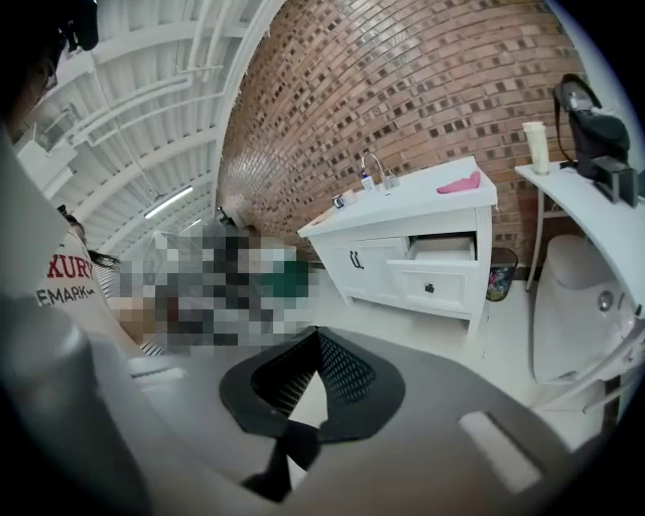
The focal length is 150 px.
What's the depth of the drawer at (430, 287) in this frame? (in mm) Estimated at 675 mm.
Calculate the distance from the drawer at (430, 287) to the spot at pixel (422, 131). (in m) Roughly 1.011 m.
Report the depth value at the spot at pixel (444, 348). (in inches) Approximately 24.0 in.
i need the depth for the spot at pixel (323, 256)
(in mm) I'd say 1215 mm.
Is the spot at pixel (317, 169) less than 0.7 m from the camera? no
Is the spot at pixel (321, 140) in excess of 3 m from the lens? no
